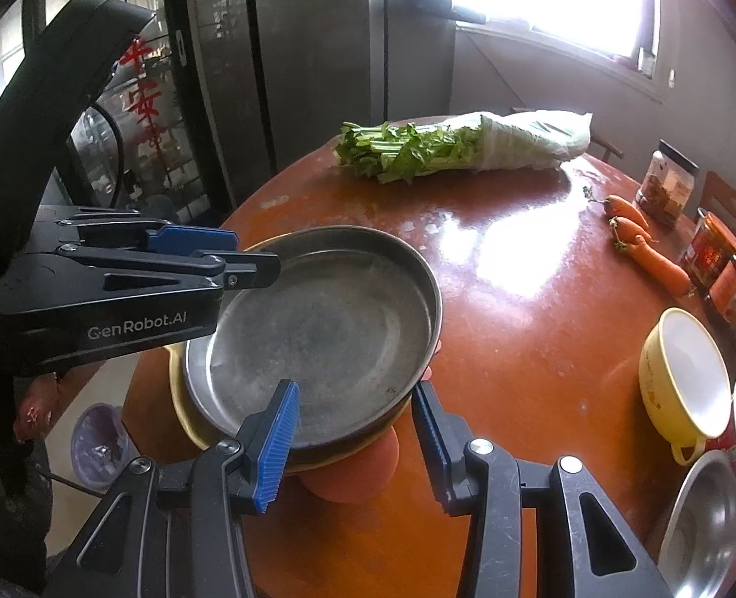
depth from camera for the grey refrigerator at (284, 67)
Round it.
0.78 metres
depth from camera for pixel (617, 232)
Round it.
0.26 metres
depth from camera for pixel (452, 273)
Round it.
0.24 metres
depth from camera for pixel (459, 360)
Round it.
0.19 metres
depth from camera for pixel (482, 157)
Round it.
0.32 metres
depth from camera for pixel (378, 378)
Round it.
0.14 metres
